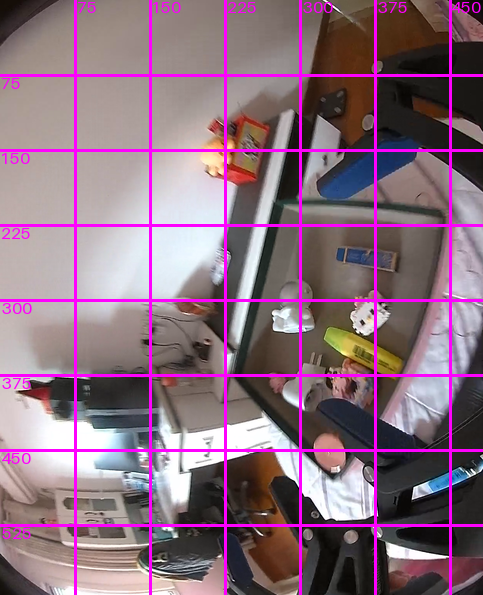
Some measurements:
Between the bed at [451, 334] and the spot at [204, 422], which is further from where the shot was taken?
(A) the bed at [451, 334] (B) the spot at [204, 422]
(B)
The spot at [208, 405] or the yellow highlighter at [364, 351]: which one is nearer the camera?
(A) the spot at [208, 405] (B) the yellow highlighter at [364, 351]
(B)
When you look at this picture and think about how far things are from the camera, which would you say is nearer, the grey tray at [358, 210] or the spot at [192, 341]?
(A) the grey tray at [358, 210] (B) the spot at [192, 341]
(A)
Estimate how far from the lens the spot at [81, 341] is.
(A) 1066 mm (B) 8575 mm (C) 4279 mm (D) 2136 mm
(A)
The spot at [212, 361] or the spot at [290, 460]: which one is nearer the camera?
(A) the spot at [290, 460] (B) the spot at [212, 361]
(A)
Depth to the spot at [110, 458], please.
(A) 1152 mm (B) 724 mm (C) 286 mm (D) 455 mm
(A)
